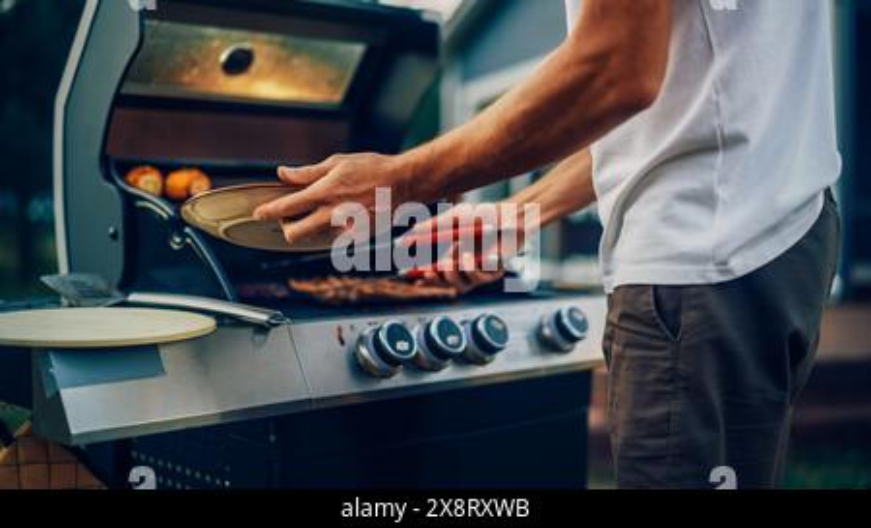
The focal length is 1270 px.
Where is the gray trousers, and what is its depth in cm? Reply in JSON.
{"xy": [717, 370], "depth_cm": 134.1}
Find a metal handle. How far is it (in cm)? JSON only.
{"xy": [211, 308], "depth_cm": 160.0}
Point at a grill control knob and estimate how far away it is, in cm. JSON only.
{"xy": [386, 349], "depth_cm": 162.1}
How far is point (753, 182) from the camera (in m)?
1.34
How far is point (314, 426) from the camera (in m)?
1.67
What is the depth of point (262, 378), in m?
1.55
